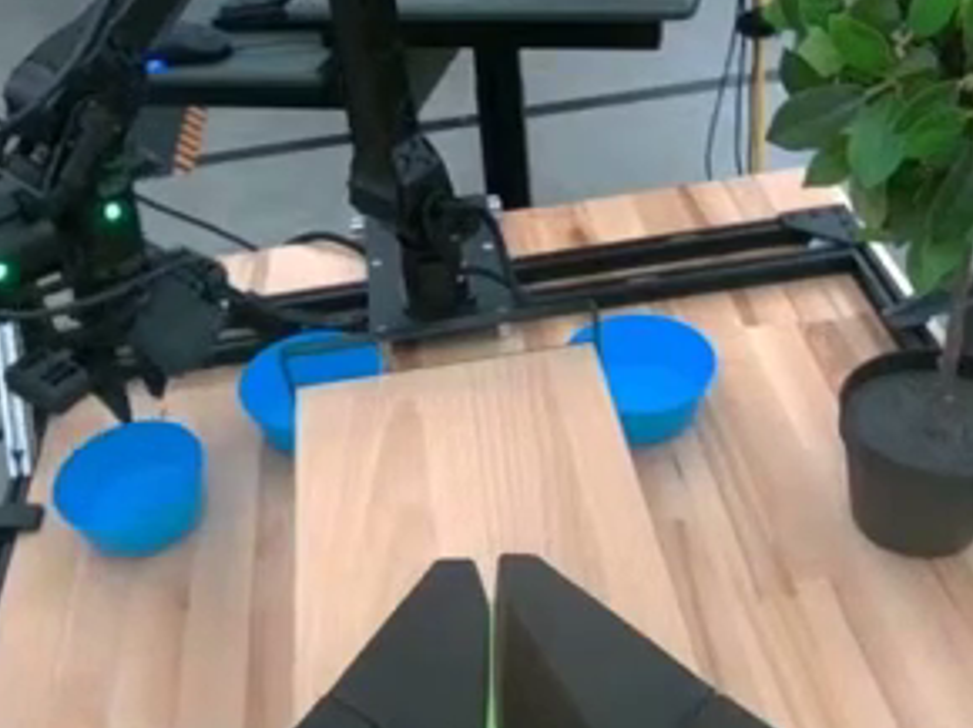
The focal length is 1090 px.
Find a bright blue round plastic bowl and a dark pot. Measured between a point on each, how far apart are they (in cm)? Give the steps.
Bright blue round plastic bowl: at (652, 353), depth: about 85.4 cm
Dark pot: at (944, 441), depth: about 68.0 cm
Difference in the image plane: about 15.5 cm
Depth difference = 85.4 - 68.0 = 17.4 cm
Distance = sqrt(difference in the image plane^2 + depth difference^2) = sqrt(15.5^2 + 17.4^2) = 23.3 cm
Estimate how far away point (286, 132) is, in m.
3.106
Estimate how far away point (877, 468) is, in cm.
67.9
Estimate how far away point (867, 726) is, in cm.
63.8
